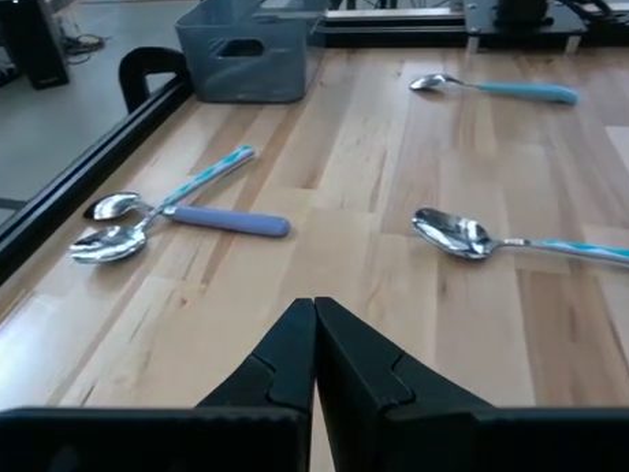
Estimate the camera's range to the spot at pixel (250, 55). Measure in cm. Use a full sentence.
The spot at pixel (250, 55) has a depth from the camera of 45 cm.

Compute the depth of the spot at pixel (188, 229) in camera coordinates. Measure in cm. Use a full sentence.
From where the picture was taken, the spot at pixel (188, 229) is about 32 cm away.

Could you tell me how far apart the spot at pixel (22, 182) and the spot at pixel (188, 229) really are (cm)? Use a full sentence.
The direct distance between the spot at pixel (22, 182) and the spot at pixel (188, 229) works out to 224 cm.

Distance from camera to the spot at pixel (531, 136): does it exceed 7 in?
Yes

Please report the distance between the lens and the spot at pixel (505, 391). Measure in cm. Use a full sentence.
From the lens, the spot at pixel (505, 391) is about 21 cm away.

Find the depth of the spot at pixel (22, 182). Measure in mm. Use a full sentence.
From the viewpoint of this photo, the spot at pixel (22, 182) is 2079 mm away.

